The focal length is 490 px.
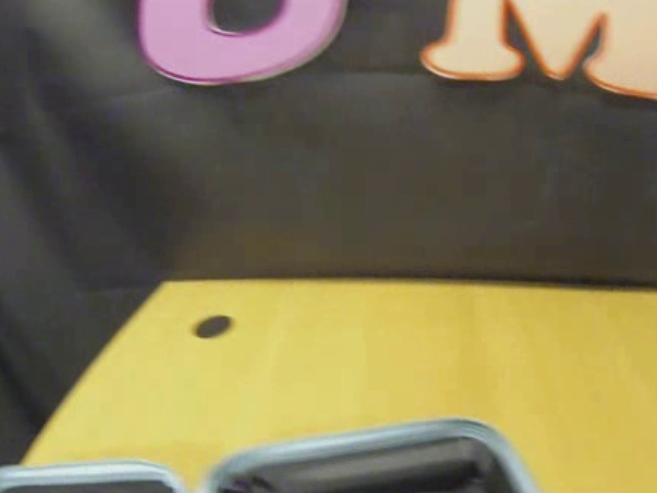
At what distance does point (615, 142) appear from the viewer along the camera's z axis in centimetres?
55.5

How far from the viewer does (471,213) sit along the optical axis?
24.90 inches

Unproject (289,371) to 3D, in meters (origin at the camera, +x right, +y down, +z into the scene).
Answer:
(-0.047, 0.153, 0.520)

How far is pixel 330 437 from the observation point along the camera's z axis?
1.039 feet

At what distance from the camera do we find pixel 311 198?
0.661m

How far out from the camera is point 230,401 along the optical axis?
475 mm

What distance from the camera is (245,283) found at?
2.435 ft

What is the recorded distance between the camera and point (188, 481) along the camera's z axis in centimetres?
36.9

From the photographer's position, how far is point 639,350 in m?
0.491

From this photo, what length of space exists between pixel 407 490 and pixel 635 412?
0.270 m

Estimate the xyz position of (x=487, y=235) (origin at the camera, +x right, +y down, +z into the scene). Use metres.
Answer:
(0.215, -0.022, 0.642)

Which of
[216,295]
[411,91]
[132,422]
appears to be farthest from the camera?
[216,295]

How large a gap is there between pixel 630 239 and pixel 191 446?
0.643 m

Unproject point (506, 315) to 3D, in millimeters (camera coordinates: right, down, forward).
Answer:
(232, 99, 594)

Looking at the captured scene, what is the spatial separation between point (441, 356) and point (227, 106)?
453 millimetres

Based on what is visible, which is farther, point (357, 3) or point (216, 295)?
point (216, 295)

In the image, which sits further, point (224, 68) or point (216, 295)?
point (216, 295)

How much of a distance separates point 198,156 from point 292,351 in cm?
33.0

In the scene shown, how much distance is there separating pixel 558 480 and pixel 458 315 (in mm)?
302

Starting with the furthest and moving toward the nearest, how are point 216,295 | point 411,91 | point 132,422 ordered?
1. point 216,295
2. point 411,91
3. point 132,422

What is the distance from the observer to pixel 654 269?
0.610 m

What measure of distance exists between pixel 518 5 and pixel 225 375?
0.604 meters
